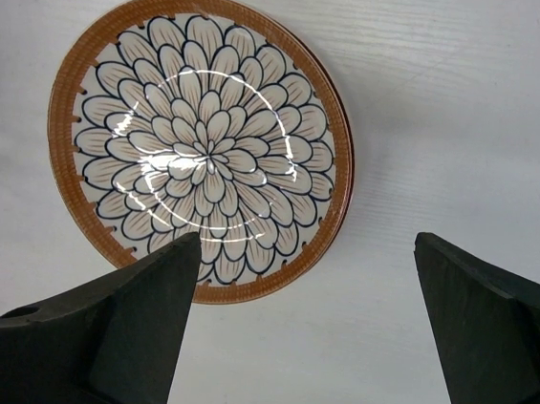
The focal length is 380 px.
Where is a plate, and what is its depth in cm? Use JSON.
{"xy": [198, 120], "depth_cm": 26.3}
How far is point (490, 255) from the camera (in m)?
0.272
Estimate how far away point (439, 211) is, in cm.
27.0
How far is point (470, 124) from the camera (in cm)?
25.0
